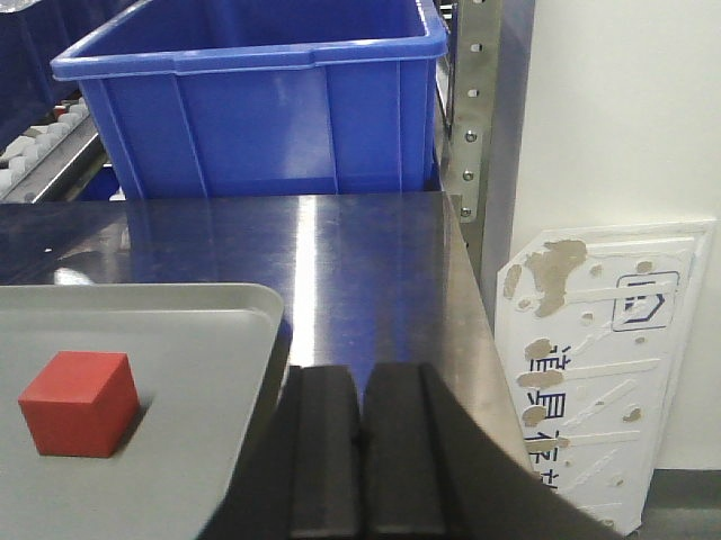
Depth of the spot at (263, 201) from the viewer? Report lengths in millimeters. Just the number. 543
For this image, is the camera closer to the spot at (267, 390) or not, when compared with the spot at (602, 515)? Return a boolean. true
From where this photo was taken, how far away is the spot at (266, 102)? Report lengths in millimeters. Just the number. 512
